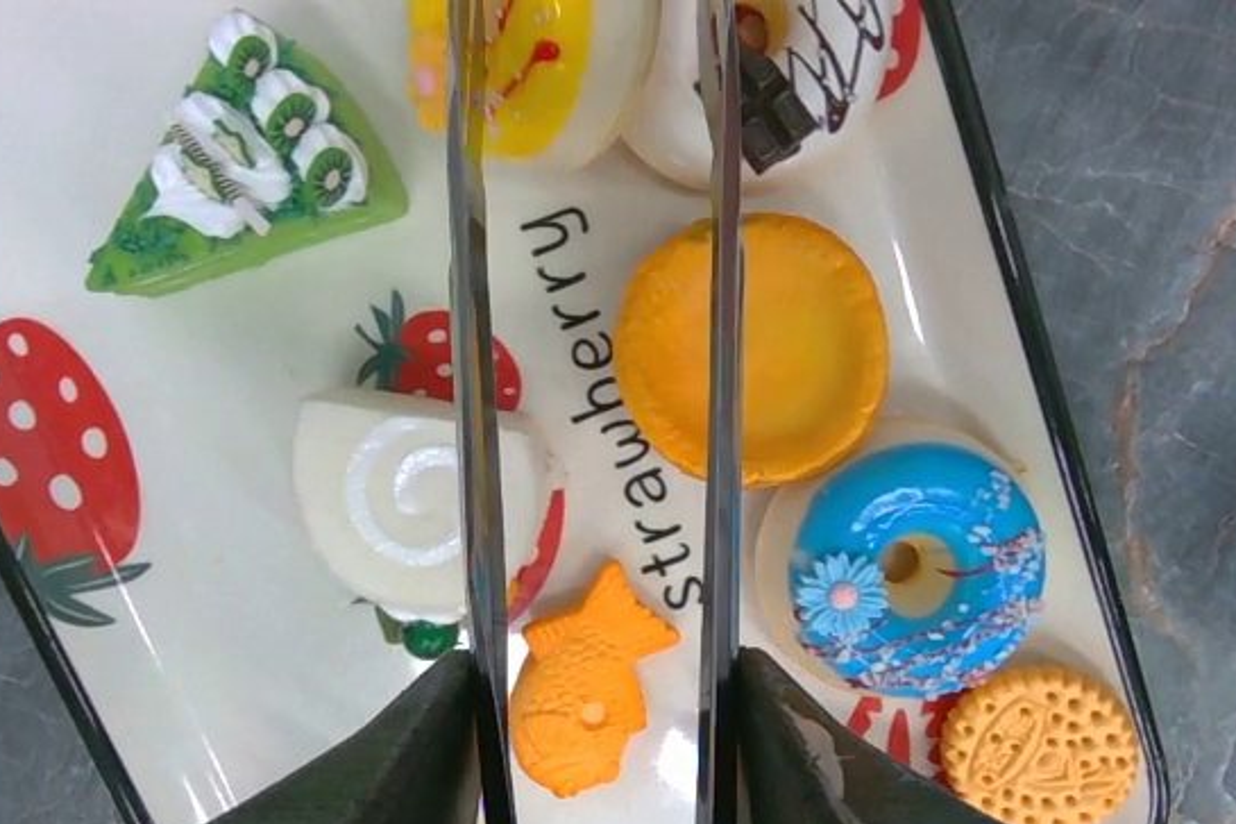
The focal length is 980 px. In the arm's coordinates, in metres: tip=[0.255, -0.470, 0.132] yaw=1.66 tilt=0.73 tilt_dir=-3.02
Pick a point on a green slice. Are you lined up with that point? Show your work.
Green slice: pixel (157, 255)
Going straight down, the gripper lands at: (620, 553)
Error right in the picture ~ -0.103 m
Error up in the picture ~ 0.073 m
Picture right, in the arm's axes = (cos(yaw), sin(yaw)) = (cos(1.66), sin(1.66)) = (-0.089, 0.996)
Picture up, in the arm's axes = (-sin(yaw), cos(yaw)) = (-0.996, -0.089)
Move = error right * picture right + error up * picture up = -0.103 * (-0.089, 0.996) + 0.073 * (-0.996, -0.089) = (-0.064, -0.109) m
New position = tip + move = (0.255, -0.470) + (-0.064, -0.109) = (0.191, -0.579) m
Distance to move = sqrt((-0.064)**2 + (-0.109)**2) = 0.126 m
Lined up (within 0.02 m)? 0.126 >= 0.02, so no
